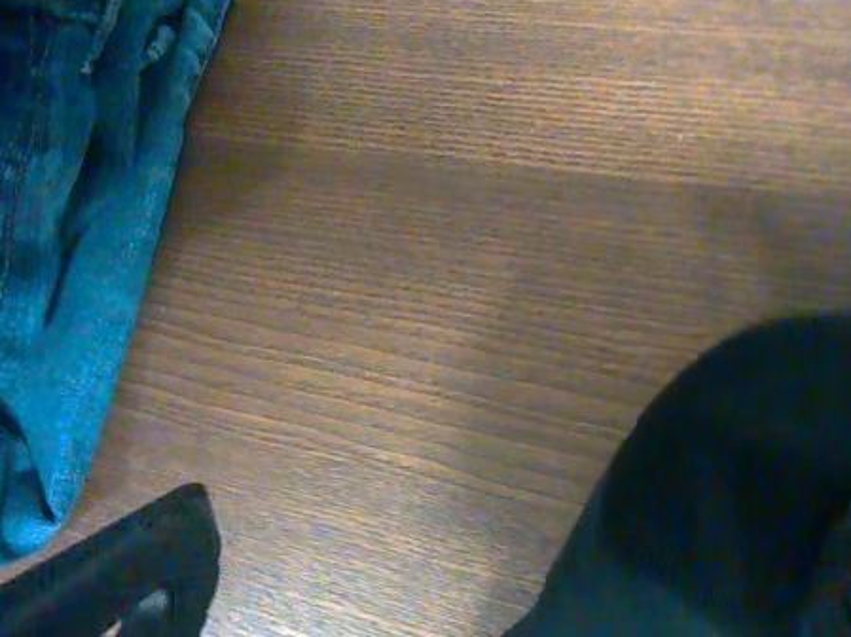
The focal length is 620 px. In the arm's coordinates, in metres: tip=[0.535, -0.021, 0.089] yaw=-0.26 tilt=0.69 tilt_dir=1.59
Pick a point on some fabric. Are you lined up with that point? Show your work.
Fabric: pixel (63, 42)
Where the gripper would land if it went straight down: (583, 470)
Gap right in the picture ≈ -0.155 m
Gap up in the picture ≈ 0.129 m
Picture right, in the arm's axes = (cos(yaw), sin(yaw)) = (cos(-0.26), sin(-0.26)) = (0.966, -0.257)
Picture up, in the arm's axes = (-sin(yaw), cos(yaw)) = (0.257, 0.966)
Move = gap right * picture right + gap up * picture up = -0.155 * (0.966, -0.257) + 0.129 * (0.257, 0.966) = (-0.117, 0.164) m
New position = tip + move = (0.535, -0.021) + (-0.117, 0.164) = (0.418, 0.143) m
Length of the move = sqrt((-0.117)^2 + 0.164^2) = 0.201 m
Lined up (within 0.02 m)? 0.201 >= 0.02, so no
